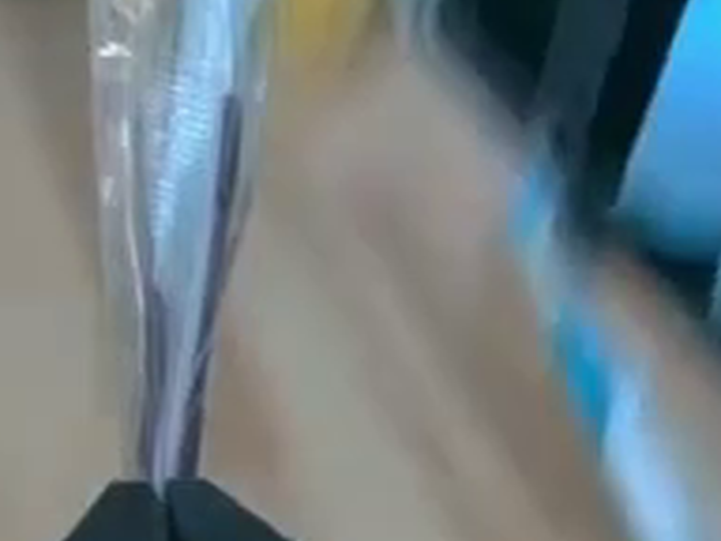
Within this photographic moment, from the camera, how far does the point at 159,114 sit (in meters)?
0.117

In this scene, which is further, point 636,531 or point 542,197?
point 542,197

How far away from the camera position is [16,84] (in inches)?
19.72

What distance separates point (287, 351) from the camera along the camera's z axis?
389 mm

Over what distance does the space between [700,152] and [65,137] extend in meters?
1.917

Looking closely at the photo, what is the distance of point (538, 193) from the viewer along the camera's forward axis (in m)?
0.450

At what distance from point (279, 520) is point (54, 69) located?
26.6 centimetres

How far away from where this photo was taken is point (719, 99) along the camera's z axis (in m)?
2.427

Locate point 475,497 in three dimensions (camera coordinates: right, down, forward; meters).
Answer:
(0.030, 0.063, 0.352)

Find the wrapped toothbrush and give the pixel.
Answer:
(167, 448)

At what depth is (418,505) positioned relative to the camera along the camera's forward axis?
345 mm

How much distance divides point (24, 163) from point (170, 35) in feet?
1.161

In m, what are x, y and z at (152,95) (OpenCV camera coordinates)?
(-0.020, -0.017, 0.117)

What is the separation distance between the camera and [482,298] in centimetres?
42.6

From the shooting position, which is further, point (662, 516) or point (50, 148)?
point (50, 148)

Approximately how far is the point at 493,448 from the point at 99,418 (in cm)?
11.4

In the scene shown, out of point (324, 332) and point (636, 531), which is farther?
point (324, 332)

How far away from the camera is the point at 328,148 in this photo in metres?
0.492

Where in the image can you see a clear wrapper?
(197, 50)
